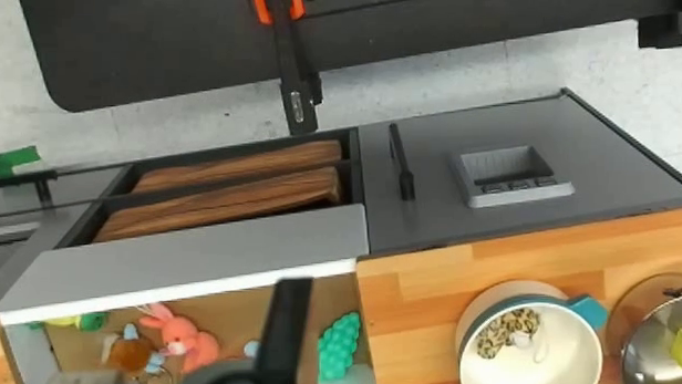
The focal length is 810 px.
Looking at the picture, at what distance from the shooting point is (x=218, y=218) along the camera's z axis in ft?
3.110

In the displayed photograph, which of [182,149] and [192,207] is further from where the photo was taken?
[182,149]

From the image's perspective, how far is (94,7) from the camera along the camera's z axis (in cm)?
55.5

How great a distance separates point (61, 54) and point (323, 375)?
441mm

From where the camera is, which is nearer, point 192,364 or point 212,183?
point 192,364

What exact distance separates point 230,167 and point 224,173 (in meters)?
0.020

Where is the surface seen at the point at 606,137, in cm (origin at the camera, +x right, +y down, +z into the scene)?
(31.6, -6.5, 94.7)

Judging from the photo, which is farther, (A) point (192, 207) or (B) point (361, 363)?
(A) point (192, 207)

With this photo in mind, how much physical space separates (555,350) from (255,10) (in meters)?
0.389

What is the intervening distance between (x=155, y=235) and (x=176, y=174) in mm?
271

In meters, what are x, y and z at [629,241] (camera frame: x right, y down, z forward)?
(0.247, 0.043, 0.677)

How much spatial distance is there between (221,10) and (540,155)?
0.447m

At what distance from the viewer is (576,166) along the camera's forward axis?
2.829ft

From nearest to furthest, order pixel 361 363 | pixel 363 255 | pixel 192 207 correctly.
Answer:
pixel 363 255 → pixel 361 363 → pixel 192 207

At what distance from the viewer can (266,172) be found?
1.101 meters

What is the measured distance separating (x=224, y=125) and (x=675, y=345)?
75.9cm

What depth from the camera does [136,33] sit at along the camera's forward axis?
1.841 feet

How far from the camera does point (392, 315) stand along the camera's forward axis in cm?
72.7

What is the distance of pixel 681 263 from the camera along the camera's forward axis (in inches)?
26.72

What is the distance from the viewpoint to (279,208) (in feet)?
3.091

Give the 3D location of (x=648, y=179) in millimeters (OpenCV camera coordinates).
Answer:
(307, -12, 791)

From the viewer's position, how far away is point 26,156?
1.247 meters

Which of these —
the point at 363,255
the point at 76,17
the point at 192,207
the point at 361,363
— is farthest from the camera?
the point at 192,207
